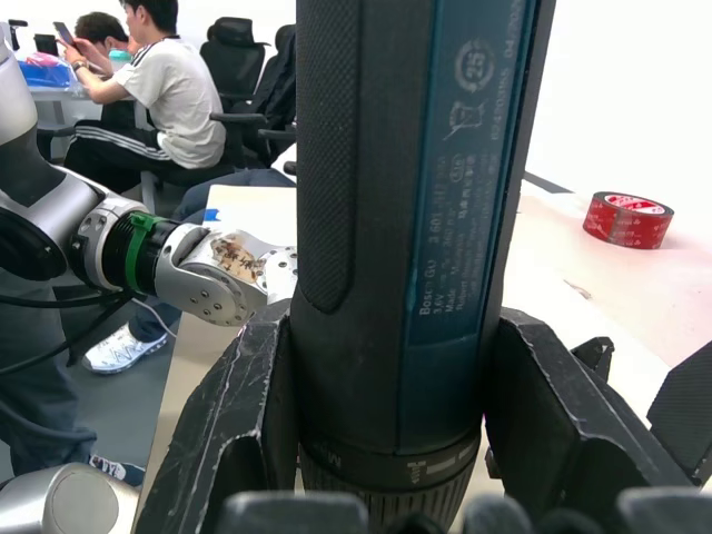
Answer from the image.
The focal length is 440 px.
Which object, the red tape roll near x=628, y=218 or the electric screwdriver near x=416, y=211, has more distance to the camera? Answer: The red tape roll is more distant.
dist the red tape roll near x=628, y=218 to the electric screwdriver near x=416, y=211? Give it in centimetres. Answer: approx 64.5 centimetres
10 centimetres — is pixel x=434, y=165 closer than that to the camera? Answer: yep
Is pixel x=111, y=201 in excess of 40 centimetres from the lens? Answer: nope
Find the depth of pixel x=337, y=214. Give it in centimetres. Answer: Approximately 6.1 centimetres.
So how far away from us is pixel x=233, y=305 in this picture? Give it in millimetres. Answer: Around 283 millimetres.
